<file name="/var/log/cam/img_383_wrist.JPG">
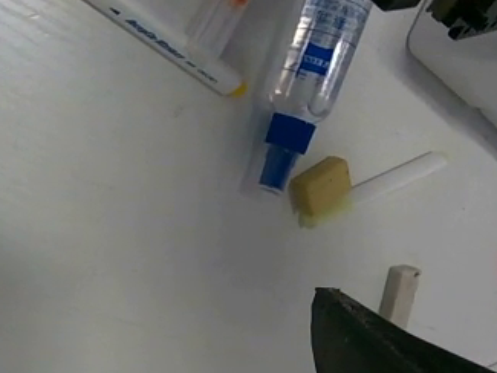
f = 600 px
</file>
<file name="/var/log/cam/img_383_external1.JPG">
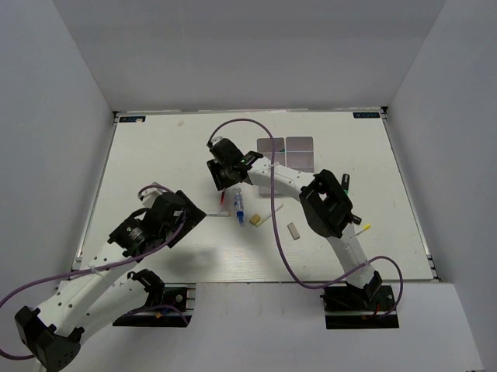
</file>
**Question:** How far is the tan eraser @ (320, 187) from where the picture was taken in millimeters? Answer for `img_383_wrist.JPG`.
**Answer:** 353 mm

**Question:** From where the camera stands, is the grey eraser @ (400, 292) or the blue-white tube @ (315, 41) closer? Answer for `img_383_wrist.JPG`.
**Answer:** the blue-white tube

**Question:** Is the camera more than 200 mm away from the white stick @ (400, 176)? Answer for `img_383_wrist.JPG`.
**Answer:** yes

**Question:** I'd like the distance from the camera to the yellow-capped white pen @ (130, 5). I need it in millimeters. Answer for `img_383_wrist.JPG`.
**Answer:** 263 mm

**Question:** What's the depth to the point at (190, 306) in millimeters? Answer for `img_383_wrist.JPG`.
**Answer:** 331 mm

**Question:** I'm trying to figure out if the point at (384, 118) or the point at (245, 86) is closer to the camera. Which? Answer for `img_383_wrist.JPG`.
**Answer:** the point at (245, 86)

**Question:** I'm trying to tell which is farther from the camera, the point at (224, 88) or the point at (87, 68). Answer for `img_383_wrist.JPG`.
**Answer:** the point at (224, 88)

